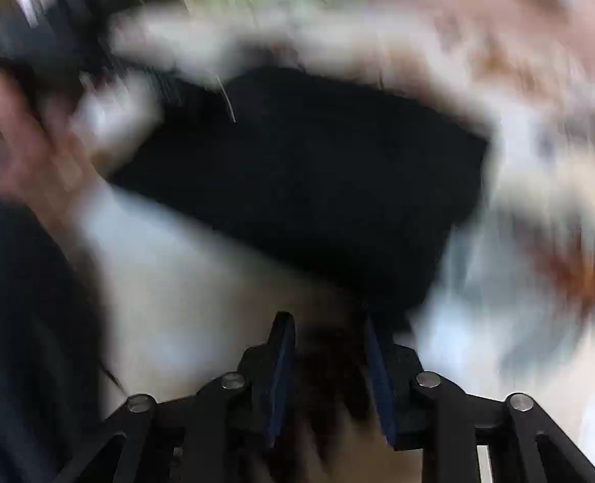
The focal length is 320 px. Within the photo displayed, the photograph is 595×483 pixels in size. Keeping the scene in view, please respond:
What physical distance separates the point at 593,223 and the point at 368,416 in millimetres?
202

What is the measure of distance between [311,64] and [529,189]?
0.766 ft

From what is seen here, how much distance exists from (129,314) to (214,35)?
39.3cm

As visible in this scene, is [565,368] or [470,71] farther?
[470,71]

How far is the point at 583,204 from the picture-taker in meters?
0.161

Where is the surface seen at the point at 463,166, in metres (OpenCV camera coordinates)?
(0.100, -0.046, 0.169)

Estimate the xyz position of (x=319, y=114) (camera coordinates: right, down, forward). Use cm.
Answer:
(1.3, -8.3, 19.4)

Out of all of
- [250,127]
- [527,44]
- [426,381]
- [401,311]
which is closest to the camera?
[426,381]

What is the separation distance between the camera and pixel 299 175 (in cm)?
16.6

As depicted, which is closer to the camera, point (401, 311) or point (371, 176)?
point (401, 311)

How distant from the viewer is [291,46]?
317mm

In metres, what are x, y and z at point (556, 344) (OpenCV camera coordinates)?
(0.127, 0.053, 0.112)

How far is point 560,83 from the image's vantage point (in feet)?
0.841

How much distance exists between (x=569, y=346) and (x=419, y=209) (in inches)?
4.39

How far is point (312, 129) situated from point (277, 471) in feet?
0.596

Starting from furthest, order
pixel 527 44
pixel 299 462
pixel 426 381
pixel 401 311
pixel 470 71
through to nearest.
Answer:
pixel 527 44 → pixel 470 71 → pixel 401 311 → pixel 299 462 → pixel 426 381

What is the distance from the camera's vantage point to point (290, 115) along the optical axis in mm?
196

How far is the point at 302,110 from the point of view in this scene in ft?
0.649

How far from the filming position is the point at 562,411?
0.092 meters

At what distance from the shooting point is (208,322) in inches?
5.47

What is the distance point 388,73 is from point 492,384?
0.279m

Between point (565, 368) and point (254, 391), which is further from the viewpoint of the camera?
point (565, 368)

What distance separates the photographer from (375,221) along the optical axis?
0.487ft
